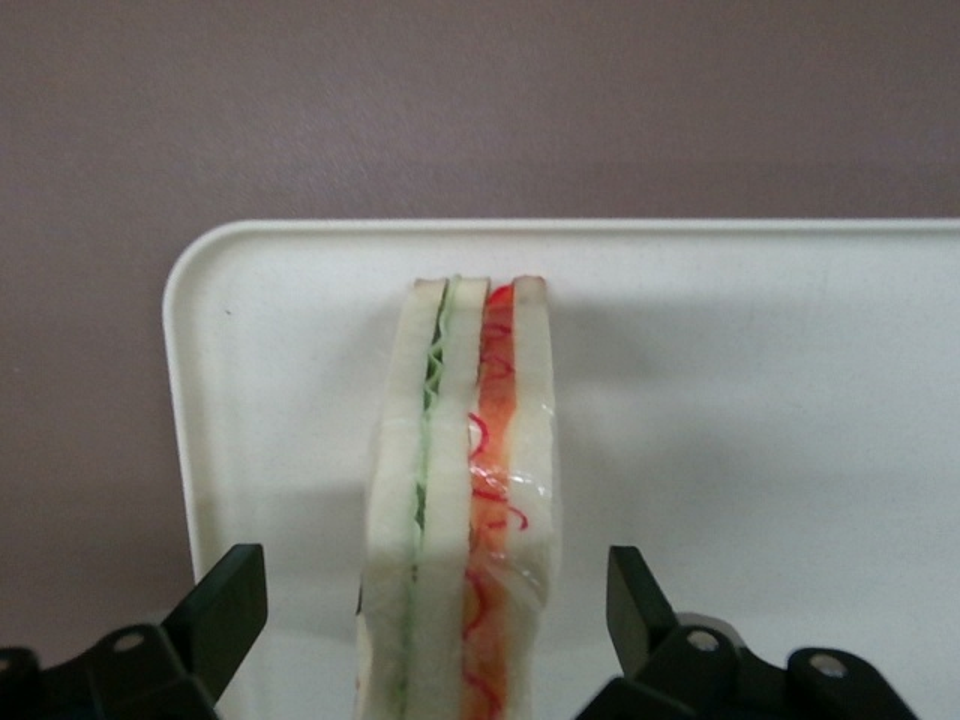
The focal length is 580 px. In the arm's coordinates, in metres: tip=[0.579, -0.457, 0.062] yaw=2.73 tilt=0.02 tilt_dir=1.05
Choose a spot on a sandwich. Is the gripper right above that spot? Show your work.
Sandwich: pixel (464, 525)
Going straight down, the gripper lands at: (440, 554)
Gap right in the image ≈ 0.007 m
Gap up in the image ≈ 0.018 m
Image right, in the arm's axes = (cos(yaw), sin(yaw)) = (cos(2.73), sin(2.73)) = (-0.916, 0.400)
Image up, in the arm's axes = (-sin(yaw), cos(yaw)) = (-0.400, -0.916)
Move = gap right × image right + gap up × image up = 0.007 × (-0.916, 0.400) + 0.018 × (-0.400, -0.916) = (-0.014, -0.014) m
Target = tip + move = (0.579, -0.457) + (-0.014, -0.014) = (0.565, -0.471) m
Length of the move = √((-0.014)² + (-0.014)²) = 0.01980 m
Lined up (within 0.02 m)? 0.01980 < 0.02, so yes
